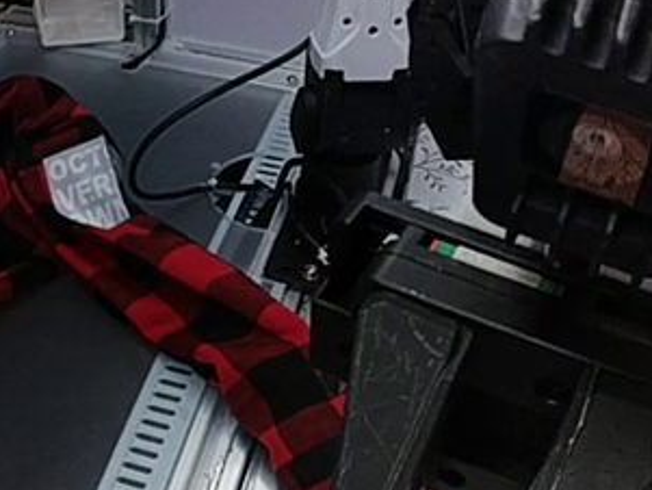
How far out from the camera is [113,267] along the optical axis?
19.46 inches

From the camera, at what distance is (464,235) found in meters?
0.155

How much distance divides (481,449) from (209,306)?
0.327m

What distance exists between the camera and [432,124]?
0.267m

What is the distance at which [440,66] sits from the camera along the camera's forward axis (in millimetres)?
267

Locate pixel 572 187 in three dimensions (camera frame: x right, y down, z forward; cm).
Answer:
(3.5, -0.8, 10.2)

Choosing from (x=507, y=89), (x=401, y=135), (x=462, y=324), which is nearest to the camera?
(x=507, y=89)

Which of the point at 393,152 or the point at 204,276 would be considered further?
the point at 393,152

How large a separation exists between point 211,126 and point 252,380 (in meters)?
0.322

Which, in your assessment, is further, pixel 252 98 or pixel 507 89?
pixel 252 98

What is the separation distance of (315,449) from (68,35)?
564 millimetres

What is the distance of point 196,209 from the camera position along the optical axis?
0.599m

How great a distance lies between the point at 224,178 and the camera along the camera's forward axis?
2.060 feet

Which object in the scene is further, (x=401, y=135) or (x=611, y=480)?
(x=401, y=135)

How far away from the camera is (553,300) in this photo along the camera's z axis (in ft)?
0.468

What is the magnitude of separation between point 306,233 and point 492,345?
0.428 metres

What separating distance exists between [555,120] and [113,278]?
438 mm

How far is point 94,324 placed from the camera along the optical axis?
19.73 inches

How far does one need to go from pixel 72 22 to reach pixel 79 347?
421mm

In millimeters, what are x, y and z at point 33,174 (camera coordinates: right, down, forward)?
(-215, -51, 513)

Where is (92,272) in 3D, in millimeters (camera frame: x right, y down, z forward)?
(-161, 19, 491)

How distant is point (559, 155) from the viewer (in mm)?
96

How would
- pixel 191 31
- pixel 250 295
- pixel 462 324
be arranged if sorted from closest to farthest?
pixel 462 324
pixel 250 295
pixel 191 31
